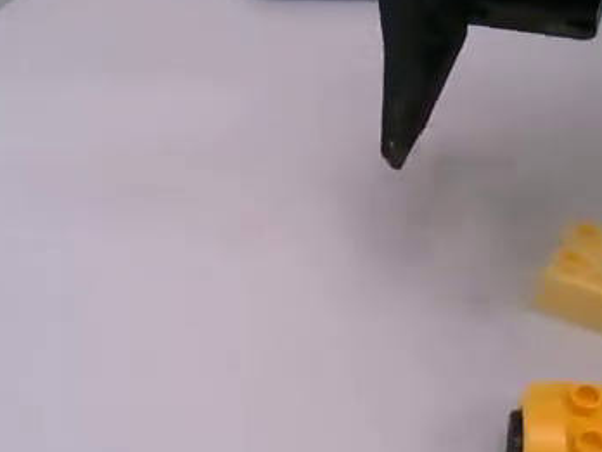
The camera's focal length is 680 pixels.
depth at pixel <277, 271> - 0.29 meters
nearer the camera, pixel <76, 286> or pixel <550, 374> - pixel <550, 374>
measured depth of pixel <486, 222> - 0.29 meters
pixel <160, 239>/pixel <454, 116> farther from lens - pixel <454, 116>
